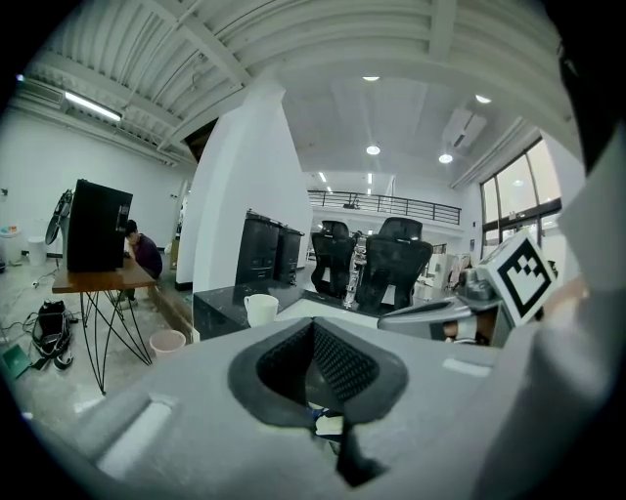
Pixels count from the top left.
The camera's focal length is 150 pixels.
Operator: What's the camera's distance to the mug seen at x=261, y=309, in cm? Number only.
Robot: 34.1
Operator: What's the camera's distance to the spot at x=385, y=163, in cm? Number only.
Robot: 586.2
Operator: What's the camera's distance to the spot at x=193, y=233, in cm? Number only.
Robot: 145.0
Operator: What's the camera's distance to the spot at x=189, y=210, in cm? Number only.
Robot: 140.1
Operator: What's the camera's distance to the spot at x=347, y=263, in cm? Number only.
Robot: 152.6
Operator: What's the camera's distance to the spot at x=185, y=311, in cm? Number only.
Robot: 112.2
